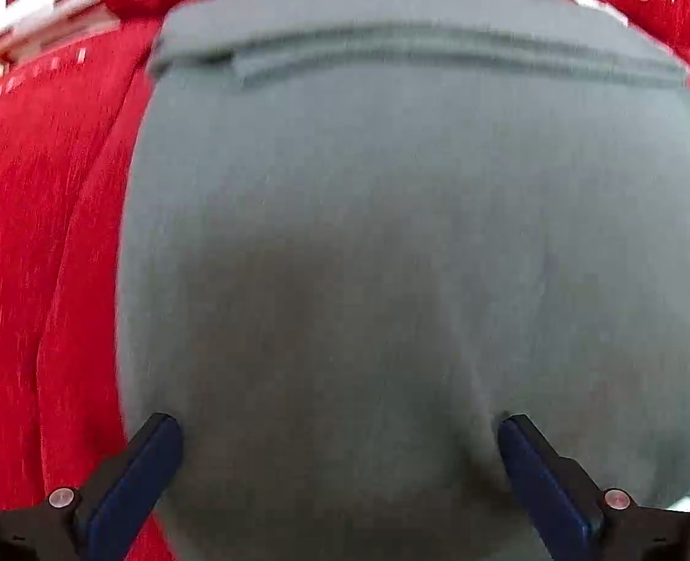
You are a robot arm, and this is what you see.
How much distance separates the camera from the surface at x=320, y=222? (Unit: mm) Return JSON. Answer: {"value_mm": 125}
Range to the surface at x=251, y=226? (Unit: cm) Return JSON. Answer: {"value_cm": 12.4}
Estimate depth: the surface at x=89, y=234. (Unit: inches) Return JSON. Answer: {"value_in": 5.7}
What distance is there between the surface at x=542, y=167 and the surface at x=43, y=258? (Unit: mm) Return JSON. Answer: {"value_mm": 230}
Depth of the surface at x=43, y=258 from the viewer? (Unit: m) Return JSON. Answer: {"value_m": 0.142}
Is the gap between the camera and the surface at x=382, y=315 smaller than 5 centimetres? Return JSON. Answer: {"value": false}
